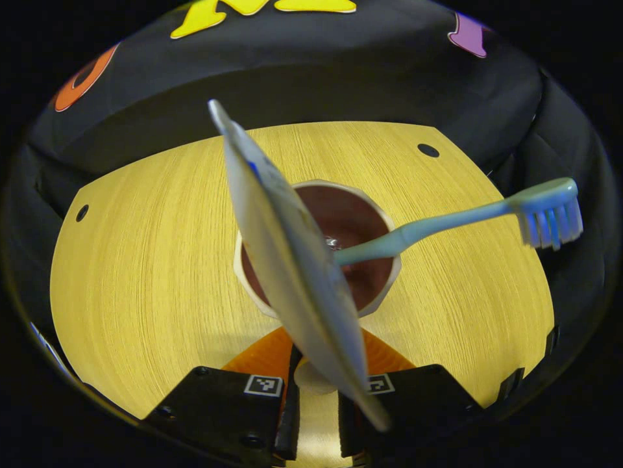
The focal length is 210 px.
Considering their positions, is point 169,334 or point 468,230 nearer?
point 169,334

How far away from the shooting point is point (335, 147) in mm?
372

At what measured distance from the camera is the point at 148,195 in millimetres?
295

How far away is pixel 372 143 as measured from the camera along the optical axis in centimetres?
39.1

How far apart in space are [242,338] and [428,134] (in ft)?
2.09

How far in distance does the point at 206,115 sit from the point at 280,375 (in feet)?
1.51

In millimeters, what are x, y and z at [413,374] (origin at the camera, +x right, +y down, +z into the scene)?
(41, 65, 58)

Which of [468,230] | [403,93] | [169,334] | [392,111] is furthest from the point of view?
[392,111]

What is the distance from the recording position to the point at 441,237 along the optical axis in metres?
0.27

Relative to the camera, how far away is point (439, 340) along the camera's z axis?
0.19m

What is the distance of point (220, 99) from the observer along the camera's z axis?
0.29 meters

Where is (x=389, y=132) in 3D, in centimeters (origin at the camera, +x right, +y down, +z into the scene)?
(18.7, -28.1, 42.5)

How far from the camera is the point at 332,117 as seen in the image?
391 millimetres

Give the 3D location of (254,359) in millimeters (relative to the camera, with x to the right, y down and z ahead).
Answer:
(-30, 71, 84)

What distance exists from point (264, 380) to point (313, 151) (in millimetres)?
385

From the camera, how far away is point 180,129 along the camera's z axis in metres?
0.32

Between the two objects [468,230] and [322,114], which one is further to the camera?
[322,114]

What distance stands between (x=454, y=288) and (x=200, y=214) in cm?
38.3

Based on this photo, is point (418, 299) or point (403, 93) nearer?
point (418, 299)

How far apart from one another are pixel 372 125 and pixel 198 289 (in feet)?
1.74

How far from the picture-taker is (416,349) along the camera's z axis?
0.19 metres

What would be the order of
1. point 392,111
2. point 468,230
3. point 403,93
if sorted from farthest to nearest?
1. point 392,111
2. point 403,93
3. point 468,230

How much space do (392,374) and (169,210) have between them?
0.36 metres
